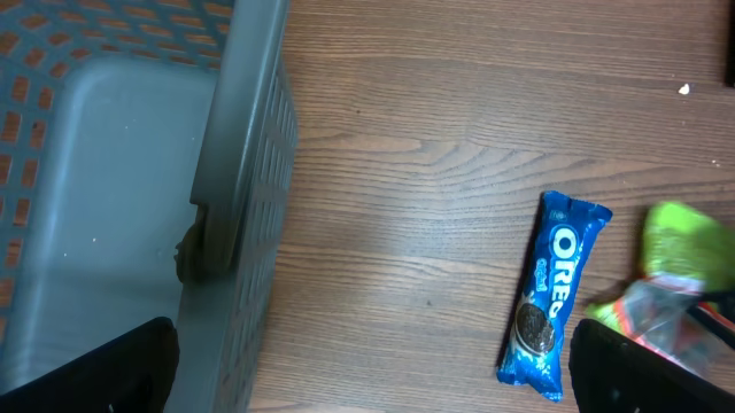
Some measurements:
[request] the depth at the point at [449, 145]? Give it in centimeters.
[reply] 39 centimeters
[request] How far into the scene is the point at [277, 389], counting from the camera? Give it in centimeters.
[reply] 38 centimeters
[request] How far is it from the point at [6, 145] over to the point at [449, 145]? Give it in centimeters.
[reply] 41 centimeters
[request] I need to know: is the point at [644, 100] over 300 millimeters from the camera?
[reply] yes
